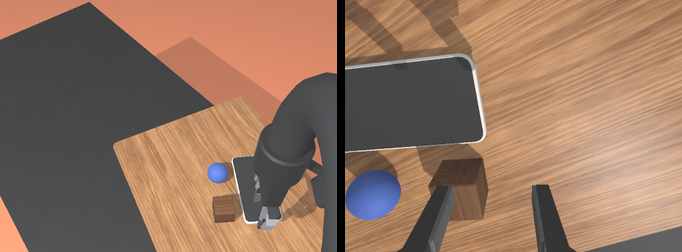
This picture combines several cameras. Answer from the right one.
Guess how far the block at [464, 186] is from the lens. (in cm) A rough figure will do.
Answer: 17 centimetres
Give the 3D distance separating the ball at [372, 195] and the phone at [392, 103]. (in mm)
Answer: 77 millimetres
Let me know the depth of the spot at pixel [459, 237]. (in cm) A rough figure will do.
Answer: 25 centimetres
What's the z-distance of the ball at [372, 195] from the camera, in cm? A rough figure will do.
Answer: 18 centimetres
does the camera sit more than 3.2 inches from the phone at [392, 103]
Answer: yes
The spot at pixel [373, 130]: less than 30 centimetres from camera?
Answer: yes
